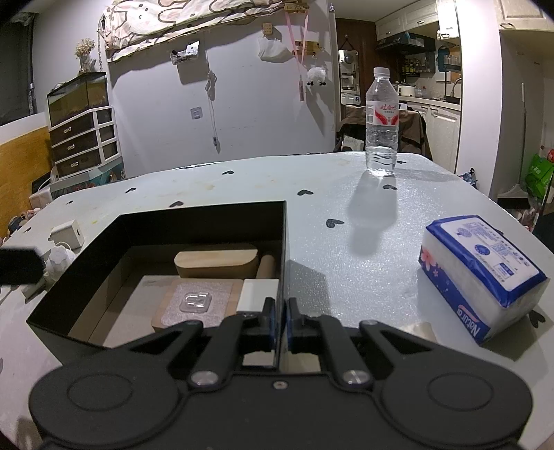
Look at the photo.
### Depth reading at the spot at (x=377, y=184) (m)? Answer in JSON.
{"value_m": 0.452}

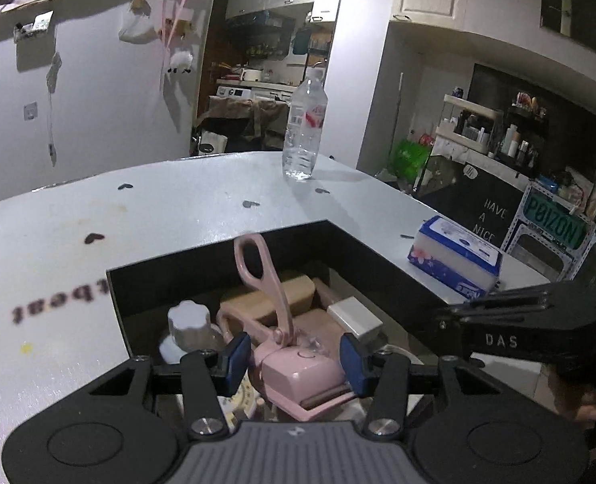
### Depth reading at the spot at (x=319, y=244) (m)? Answer in JSON.
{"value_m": 0.285}

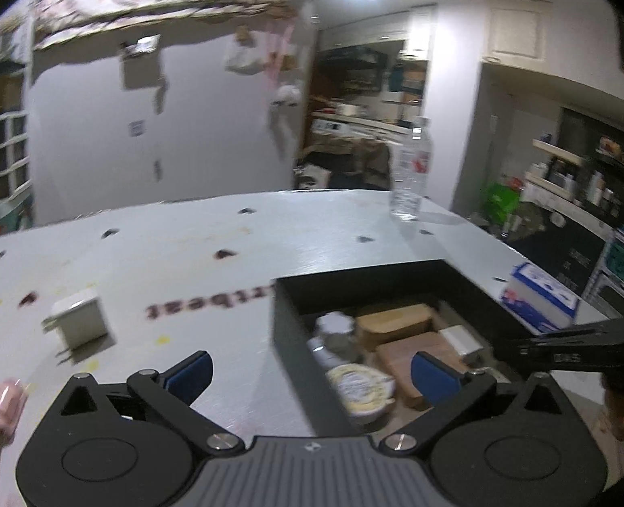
### Depth reading at the spot at (x=548, y=222) (m)? Answer in JSON.
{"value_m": 1.249}

